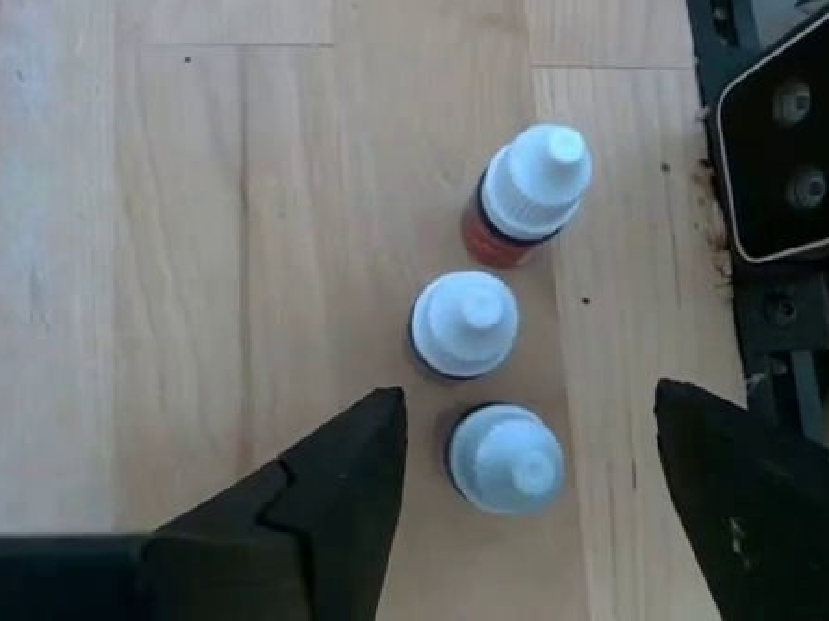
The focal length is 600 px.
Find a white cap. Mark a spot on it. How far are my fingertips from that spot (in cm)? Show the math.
Where the fingertips would meet: at (527, 398), depth ≈ 11.0 cm
White cap: at (507, 466), depth ≈ 8.5 cm
Forward = object depth - fingertip depth = 8.5 - 11.0 = -2.5 cm
Right of the fingertips ≈ -0.5 cm
Down from the fingertips ≈ 0.5 cm
Straight-line distance = √(forward² + right² + down²) = √((-2.5)² + (-0.5)² + 0.5²) = 2.6 cm
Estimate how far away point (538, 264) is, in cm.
13.9
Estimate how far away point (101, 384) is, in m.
0.118
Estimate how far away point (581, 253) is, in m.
0.141
